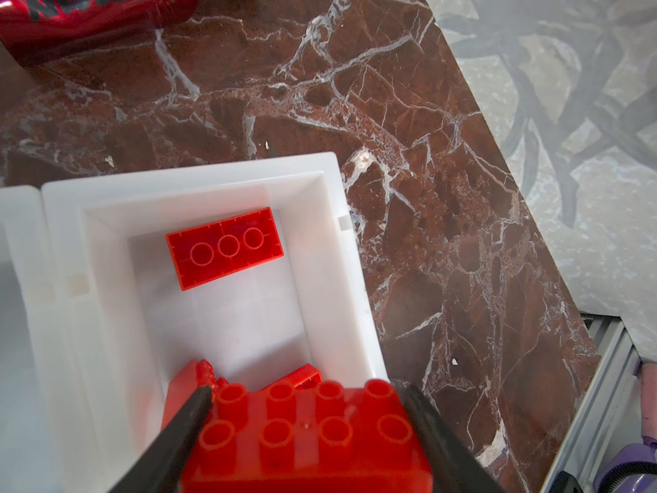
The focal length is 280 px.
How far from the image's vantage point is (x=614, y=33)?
278 mm

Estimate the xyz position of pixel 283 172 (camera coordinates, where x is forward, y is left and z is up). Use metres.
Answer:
(0.128, 0.021, 0.032)

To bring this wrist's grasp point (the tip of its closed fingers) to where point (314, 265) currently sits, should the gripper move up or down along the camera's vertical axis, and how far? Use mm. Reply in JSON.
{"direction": "up", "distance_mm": 40}

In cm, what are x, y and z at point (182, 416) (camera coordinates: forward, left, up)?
(7.5, 4.1, -4.5)

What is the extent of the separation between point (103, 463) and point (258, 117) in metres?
0.201

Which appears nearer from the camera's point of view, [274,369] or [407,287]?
[274,369]

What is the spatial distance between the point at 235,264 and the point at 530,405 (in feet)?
1.147

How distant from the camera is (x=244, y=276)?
0.620 ft

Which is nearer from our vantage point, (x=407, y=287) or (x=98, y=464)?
(x=98, y=464)

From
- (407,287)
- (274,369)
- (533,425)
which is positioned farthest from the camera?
(533,425)

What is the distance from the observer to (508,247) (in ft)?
1.068

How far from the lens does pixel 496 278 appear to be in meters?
0.312

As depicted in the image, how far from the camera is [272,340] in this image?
0.194 metres

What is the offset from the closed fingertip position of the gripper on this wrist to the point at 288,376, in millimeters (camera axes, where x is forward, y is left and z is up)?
(95, 20, -33)

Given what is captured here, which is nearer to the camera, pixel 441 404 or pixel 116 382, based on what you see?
pixel 116 382

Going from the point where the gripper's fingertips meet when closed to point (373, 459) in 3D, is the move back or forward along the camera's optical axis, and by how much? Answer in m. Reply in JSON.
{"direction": "back", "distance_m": 0.027}

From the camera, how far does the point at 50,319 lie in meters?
0.086

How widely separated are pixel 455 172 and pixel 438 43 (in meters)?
0.133

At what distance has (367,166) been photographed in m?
0.249

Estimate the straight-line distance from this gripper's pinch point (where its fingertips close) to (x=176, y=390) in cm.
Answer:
9.6

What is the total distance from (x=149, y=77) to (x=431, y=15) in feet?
0.955

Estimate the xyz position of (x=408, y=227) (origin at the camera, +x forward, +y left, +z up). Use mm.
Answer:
(264, -73, 17)

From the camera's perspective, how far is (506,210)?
1.084ft

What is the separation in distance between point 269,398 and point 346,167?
193 millimetres

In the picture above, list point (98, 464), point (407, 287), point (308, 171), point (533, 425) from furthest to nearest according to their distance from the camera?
point (533, 425), point (407, 287), point (308, 171), point (98, 464)

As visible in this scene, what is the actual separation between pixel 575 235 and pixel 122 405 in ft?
1.663

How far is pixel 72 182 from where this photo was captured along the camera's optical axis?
3.59 inches
